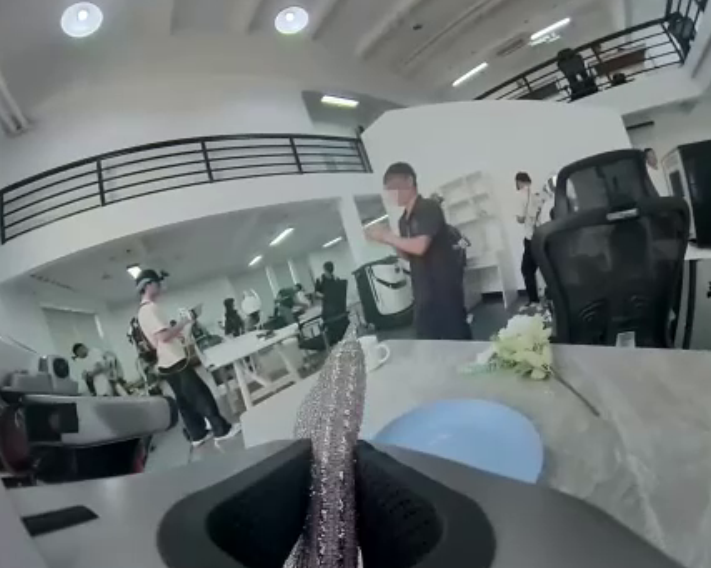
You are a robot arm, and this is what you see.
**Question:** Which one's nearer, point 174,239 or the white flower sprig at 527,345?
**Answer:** Of point 174,239 and the white flower sprig at 527,345, the shallower in depth is the white flower sprig at 527,345.

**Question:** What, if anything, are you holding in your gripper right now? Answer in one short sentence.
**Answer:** I'm holding a long, speckled, glittery-looking silvery-grey object between my black jaws.

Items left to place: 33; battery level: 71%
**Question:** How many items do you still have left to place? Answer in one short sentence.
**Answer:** I have 33 items left to place.

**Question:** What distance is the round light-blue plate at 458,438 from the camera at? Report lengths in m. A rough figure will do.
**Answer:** From the lens, the round light-blue plate at 458,438 is about 0.4m away.

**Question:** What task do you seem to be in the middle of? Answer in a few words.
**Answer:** Moving a held object at a table.

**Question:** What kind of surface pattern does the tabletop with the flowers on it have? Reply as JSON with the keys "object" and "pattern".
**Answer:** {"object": "tabletop", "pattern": "grey, marble-like mottling"}

